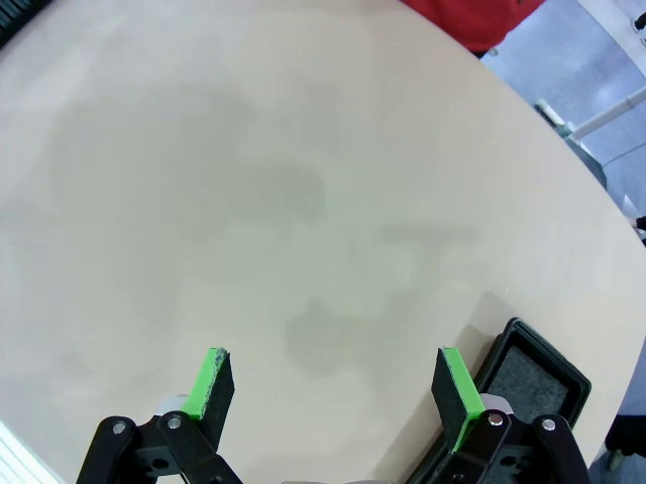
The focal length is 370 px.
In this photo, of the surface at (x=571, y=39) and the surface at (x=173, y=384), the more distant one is the surface at (x=571, y=39).
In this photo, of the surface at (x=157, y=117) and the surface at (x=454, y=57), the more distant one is the surface at (x=454, y=57).
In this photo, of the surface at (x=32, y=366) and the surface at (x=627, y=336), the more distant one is the surface at (x=627, y=336).
